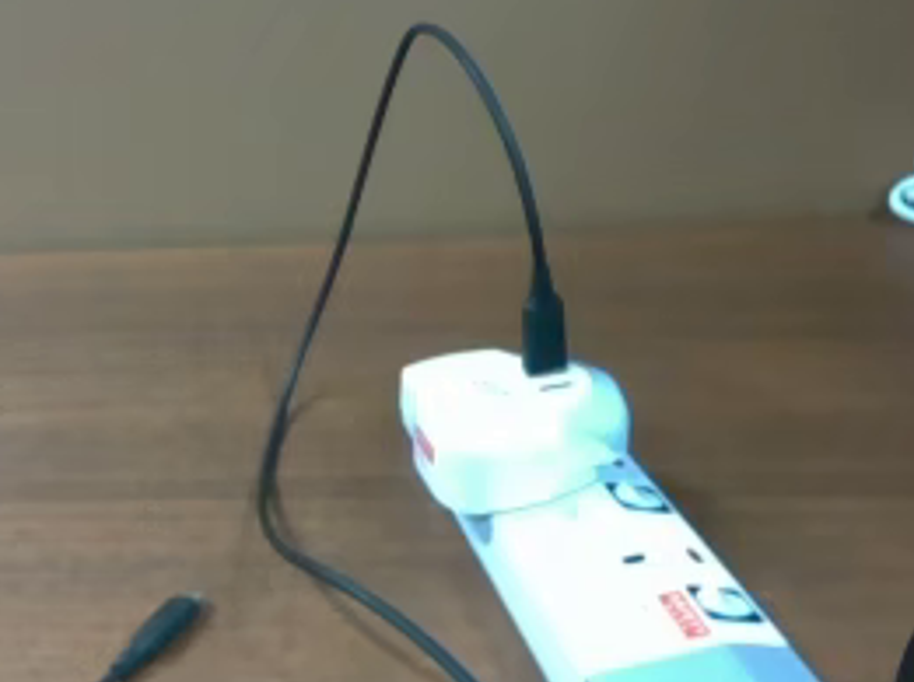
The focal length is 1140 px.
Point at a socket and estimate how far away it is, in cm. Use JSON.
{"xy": [625, 610], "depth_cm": 32.5}
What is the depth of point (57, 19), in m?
0.585
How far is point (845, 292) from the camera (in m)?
0.551
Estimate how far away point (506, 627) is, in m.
0.356
